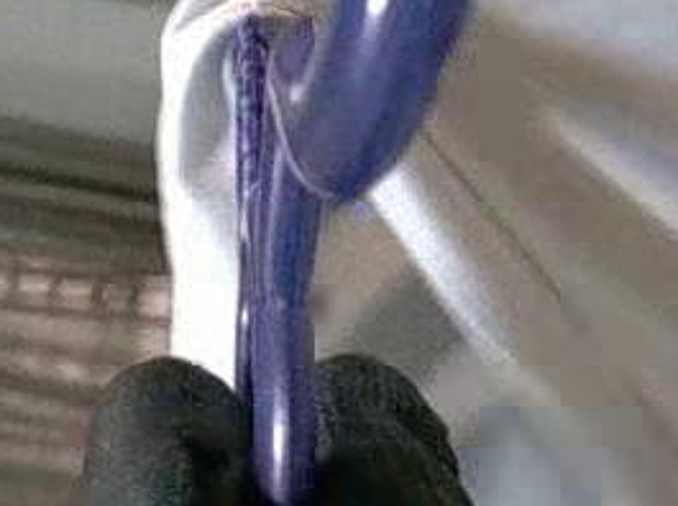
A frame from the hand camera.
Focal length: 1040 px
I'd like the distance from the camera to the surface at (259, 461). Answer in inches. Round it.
Somewhere near 3 inches.
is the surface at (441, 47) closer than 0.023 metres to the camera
no
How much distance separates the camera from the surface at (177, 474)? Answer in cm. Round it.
It's about 7 centimetres away.
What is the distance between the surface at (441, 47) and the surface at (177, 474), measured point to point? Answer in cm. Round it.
3 centimetres or so.
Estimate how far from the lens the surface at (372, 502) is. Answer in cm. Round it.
Around 7 centimetres.
